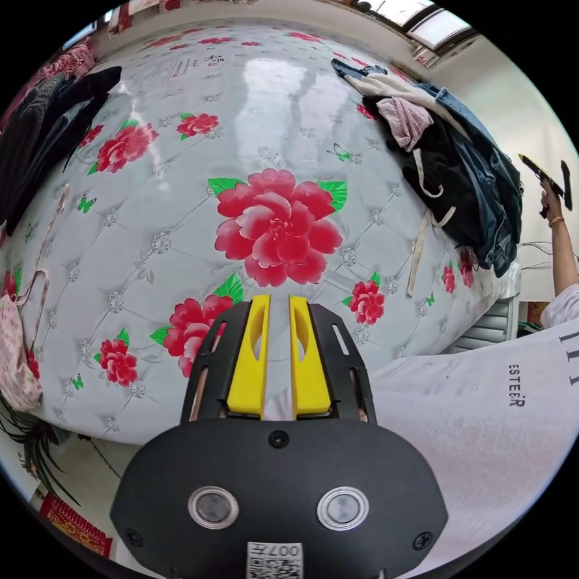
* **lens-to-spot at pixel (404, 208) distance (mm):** 423
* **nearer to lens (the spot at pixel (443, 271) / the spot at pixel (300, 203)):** spot at pixel (300, 203)
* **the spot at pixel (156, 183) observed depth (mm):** 269
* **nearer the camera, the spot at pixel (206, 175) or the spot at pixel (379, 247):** spot at pixel (206, 175)
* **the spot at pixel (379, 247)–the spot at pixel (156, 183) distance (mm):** 492
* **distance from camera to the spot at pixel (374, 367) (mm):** 366
